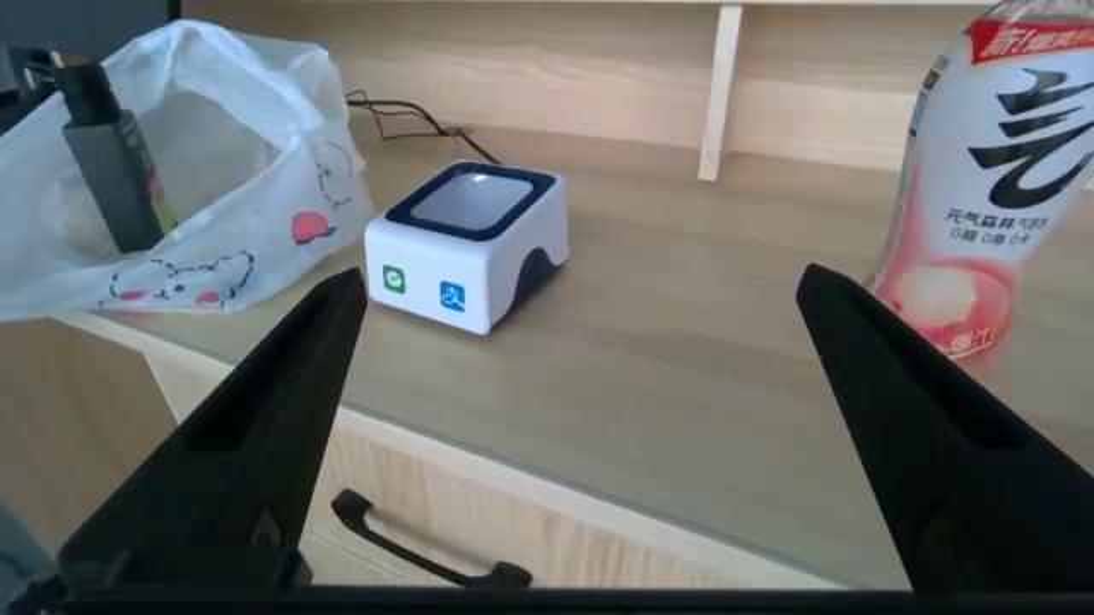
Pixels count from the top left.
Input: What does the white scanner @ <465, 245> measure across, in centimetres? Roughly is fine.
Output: 14 centimetres.
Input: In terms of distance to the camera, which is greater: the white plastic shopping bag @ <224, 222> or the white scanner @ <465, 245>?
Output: The white plastic shopping bag.
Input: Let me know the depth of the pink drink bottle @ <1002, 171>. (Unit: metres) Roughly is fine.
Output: 0.21 metres.
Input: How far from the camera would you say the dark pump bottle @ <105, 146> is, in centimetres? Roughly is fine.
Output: 41 centimetres.
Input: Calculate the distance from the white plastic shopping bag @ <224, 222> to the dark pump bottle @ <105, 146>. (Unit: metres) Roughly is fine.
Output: 0.12 metres.
